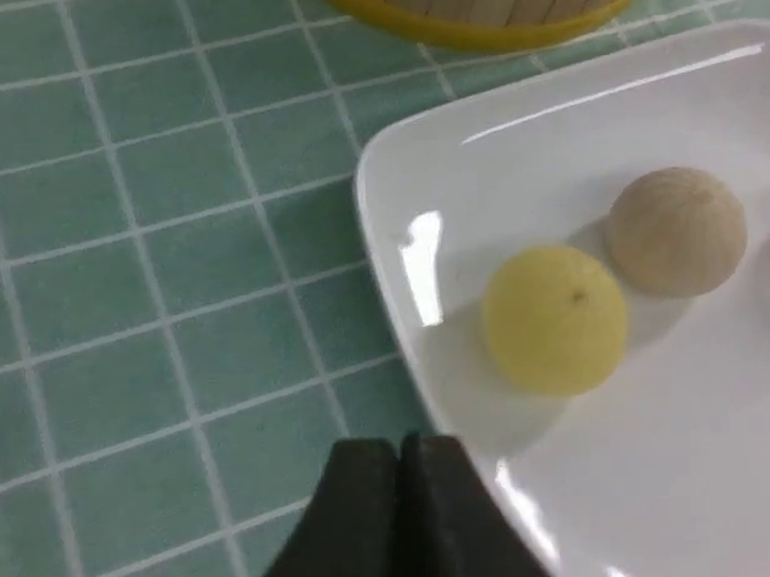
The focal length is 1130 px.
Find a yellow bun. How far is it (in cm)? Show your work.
Pixel: (552, 297)
Edges: (554, 247), (554, 394)
Span in the image = 394 - 247 = 147 px
Real span: about 5.3 cm
Depth = focal length * real span / span in the image = 1130 * 5.3 / 147 = 40.7 cm
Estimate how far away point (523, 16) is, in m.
0.490
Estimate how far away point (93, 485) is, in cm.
37.2
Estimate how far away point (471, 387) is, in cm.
41.0
